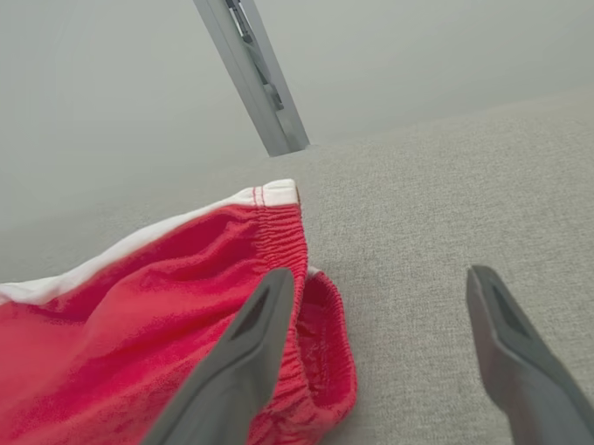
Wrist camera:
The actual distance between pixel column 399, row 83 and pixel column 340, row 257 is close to 45.9 cm.
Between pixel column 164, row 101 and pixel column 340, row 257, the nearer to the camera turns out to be pixel column 340, row 257.
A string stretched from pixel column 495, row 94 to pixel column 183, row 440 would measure 64.8 cm.
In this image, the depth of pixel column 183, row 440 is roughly 6.7 cm.
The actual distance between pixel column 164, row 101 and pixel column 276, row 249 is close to 59.8 cm.
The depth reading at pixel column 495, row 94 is 59.5 cm.
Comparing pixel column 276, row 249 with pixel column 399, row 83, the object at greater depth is pixel column 399, row 83.
